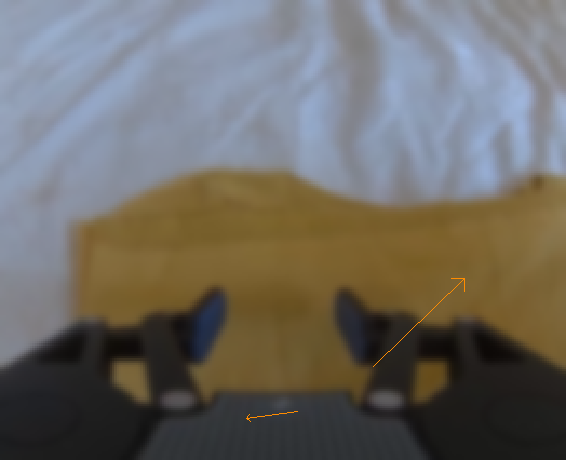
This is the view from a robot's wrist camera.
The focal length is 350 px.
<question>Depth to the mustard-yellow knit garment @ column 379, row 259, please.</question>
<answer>7.3 inches</answer>
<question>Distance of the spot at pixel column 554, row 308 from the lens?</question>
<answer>6.7 inches</answer>
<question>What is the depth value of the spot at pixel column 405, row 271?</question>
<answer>7.2 inches</answer>
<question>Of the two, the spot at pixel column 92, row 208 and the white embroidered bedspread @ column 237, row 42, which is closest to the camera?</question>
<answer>the spot at pixel column 92, row 208</answer>
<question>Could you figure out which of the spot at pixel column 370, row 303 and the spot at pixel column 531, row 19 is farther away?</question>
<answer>the spot at pixel column 531, row 19</answer>
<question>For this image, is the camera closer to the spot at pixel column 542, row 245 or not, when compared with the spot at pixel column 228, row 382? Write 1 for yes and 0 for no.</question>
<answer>0</answer>
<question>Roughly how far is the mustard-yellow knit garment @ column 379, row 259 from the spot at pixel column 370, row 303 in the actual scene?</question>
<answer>1.0 inches</answer>
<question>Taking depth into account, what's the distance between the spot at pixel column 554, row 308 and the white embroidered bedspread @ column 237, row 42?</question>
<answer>13.2 inches</answer>
